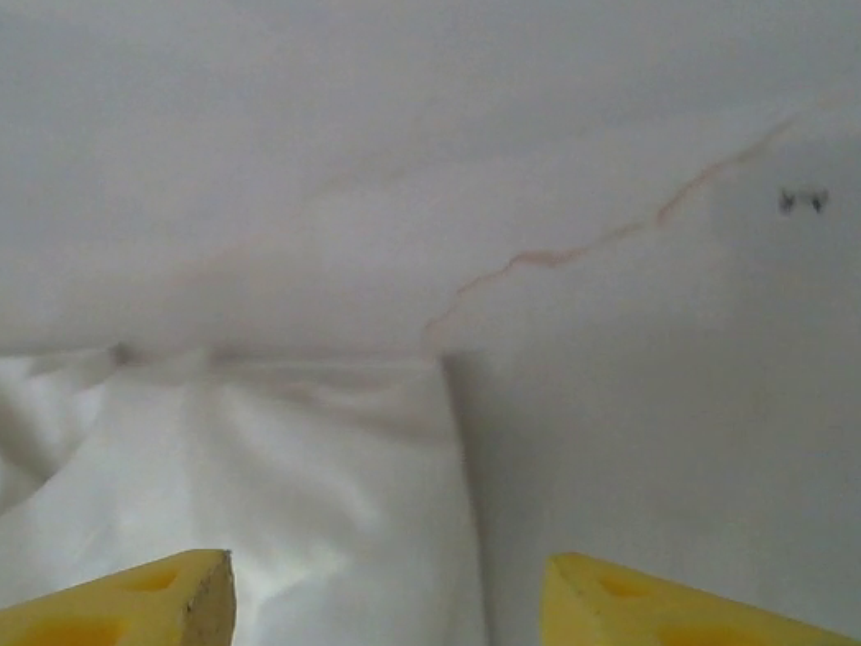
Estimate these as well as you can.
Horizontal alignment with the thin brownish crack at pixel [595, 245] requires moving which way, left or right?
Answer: right
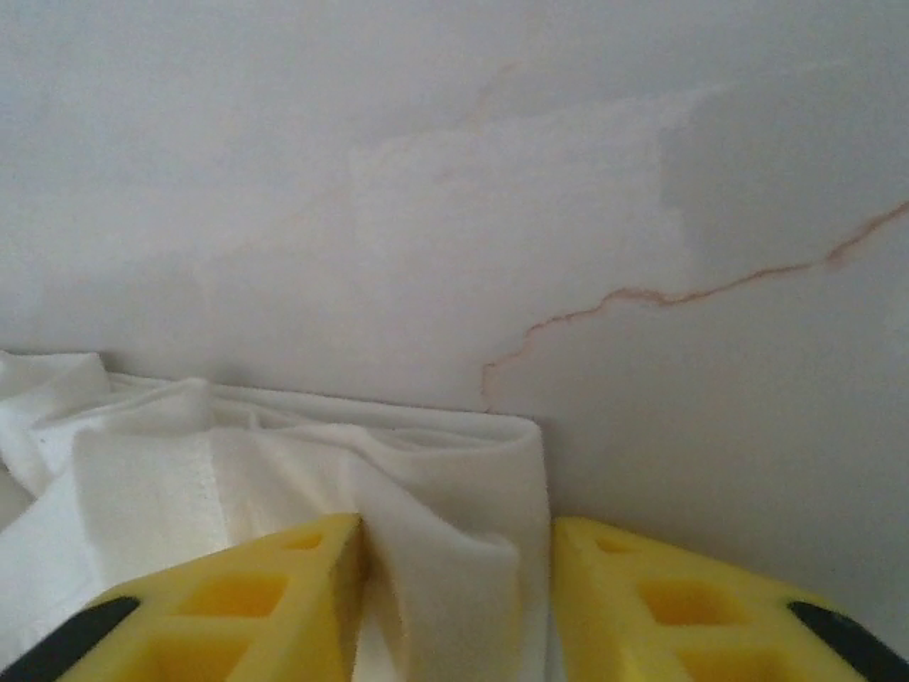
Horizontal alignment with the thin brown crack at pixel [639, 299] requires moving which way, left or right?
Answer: right
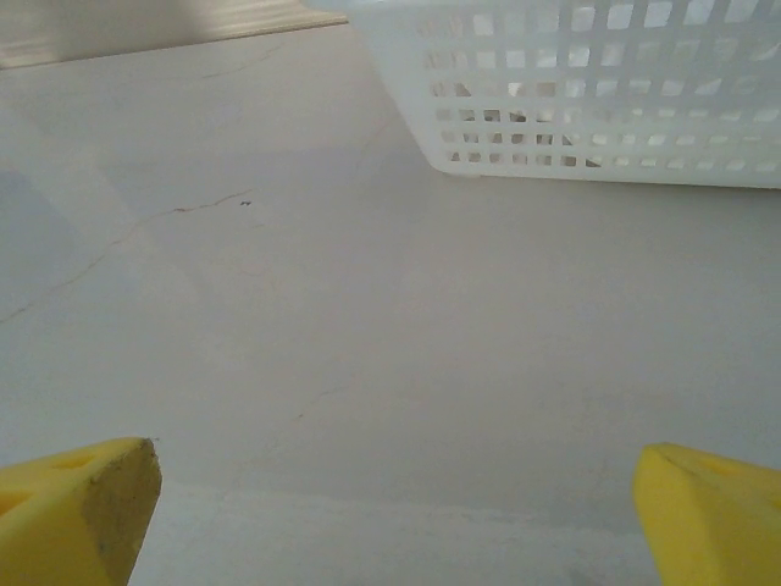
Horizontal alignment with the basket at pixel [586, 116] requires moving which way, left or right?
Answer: right
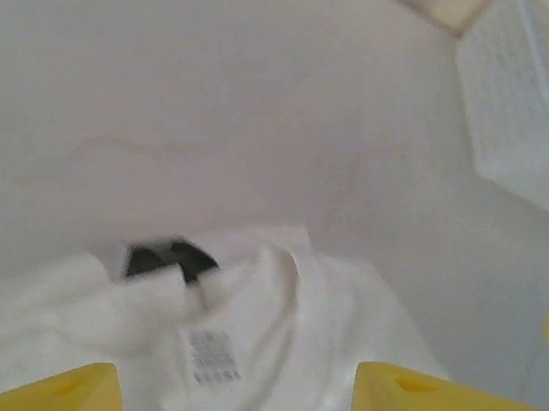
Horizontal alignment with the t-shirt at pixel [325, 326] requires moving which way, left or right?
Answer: right
